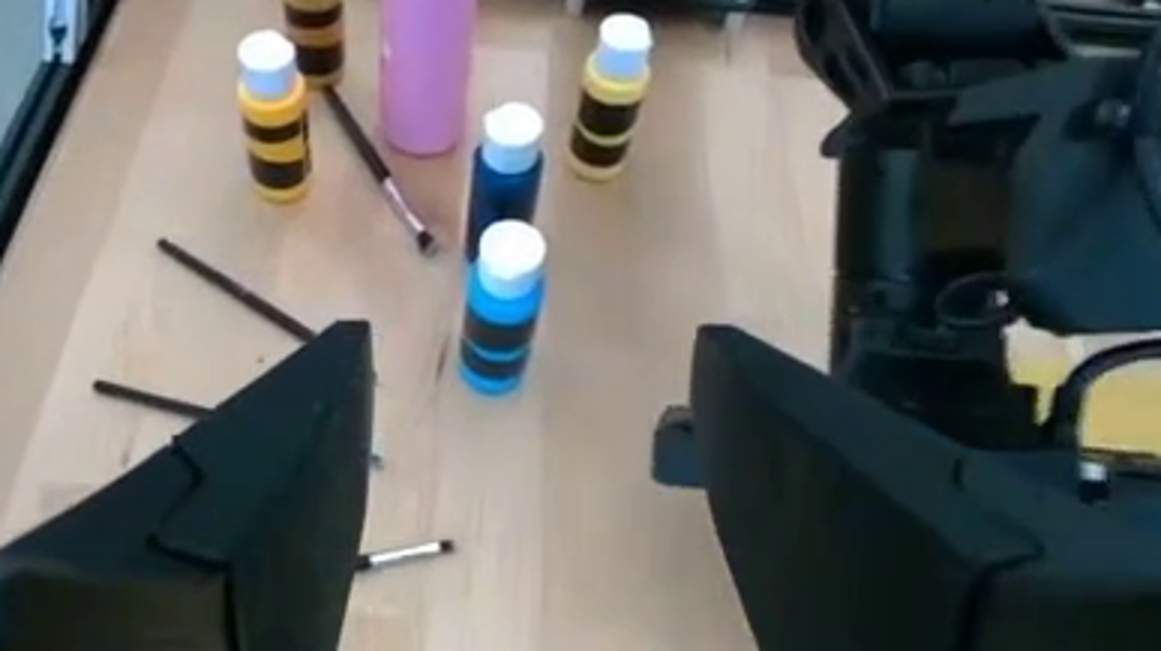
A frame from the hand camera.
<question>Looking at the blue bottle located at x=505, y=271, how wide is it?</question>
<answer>32 millimetres.</answer>
